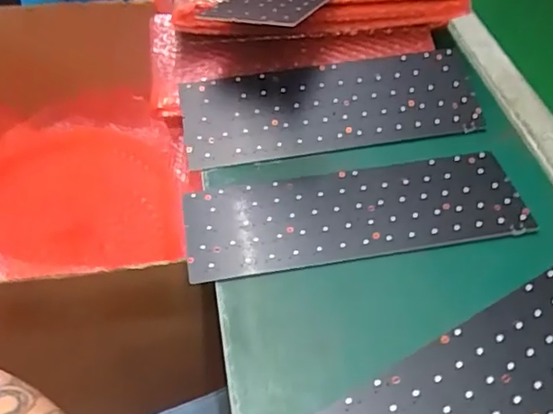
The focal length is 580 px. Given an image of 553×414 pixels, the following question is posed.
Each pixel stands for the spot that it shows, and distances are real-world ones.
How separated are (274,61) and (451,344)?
32.1cm

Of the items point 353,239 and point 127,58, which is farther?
point 127,58

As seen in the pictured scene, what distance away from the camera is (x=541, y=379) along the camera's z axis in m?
0.389

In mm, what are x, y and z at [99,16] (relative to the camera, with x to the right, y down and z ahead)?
(-313, -337, 1028)

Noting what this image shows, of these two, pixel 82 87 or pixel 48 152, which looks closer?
pixel 48 152

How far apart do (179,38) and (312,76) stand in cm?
14.2

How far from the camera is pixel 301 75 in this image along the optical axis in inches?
22.40

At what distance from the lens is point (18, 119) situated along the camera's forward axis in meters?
1.150

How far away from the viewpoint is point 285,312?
42.7 centimetres

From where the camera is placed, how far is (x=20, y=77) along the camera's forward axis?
111.1 centimetres

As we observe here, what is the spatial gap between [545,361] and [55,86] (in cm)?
101.0

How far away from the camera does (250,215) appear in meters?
0.483

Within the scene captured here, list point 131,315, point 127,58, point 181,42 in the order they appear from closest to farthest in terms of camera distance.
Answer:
point 181,42 < point 131,315 < point 127,58

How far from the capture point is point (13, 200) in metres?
0.898

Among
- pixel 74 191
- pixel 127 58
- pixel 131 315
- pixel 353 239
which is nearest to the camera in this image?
pixel 353 239

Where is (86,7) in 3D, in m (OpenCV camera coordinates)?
(-0.336, -0.352, 1.024)

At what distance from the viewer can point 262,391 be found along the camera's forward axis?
387mm

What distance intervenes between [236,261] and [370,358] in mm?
126

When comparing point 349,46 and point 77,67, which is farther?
point 77,67

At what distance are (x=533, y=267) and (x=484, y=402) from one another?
123 millimetres

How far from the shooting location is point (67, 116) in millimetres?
1160

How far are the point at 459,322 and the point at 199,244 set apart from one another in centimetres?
20.7

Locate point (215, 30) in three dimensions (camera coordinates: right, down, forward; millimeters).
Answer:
(-58, -168, 550)
